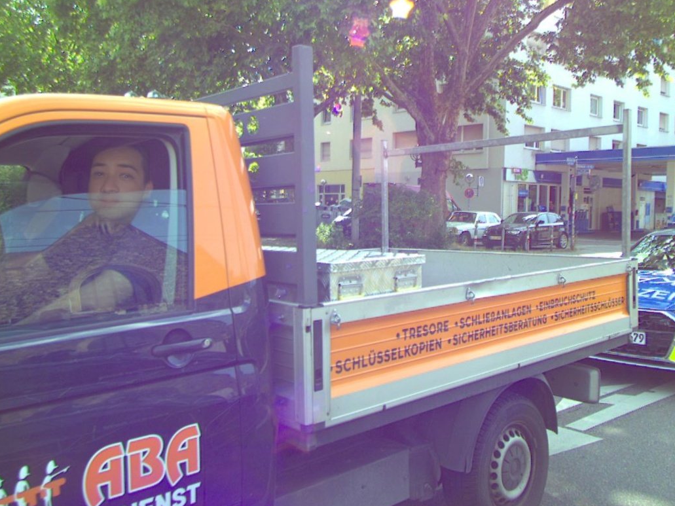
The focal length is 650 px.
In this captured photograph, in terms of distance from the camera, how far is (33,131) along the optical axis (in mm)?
1718

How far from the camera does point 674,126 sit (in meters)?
55.4

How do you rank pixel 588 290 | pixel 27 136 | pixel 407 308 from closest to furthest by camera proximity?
pixel 27 136 → pixel 588 290 → pixel 407 308

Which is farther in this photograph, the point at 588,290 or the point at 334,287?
the point at 334,287

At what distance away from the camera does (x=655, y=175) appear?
170 ft

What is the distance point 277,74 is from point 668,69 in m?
23.4

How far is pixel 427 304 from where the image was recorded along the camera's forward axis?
474 centimetres

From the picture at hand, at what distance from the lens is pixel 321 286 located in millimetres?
4875

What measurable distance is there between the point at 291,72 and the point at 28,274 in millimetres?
1049

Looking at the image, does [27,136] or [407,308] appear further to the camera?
[407,308]

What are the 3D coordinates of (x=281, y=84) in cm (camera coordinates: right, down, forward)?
(-20, -57, 225)

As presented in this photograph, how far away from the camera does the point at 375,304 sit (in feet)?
15.7

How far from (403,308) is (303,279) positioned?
2.43 ft

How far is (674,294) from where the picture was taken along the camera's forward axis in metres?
6.08

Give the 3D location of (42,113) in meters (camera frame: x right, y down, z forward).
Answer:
(-0.83, -0.38, 1.75)

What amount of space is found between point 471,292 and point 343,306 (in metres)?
0.92

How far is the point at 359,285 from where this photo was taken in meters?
5.17

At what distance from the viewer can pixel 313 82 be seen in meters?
2.15

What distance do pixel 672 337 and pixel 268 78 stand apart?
4979mm

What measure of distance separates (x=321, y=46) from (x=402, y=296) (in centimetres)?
331

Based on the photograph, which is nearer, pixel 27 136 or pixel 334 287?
pixel 27 136

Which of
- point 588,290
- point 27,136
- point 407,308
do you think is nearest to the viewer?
point 27,136

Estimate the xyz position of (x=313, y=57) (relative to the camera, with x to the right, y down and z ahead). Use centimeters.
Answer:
(-8, -64, 217)
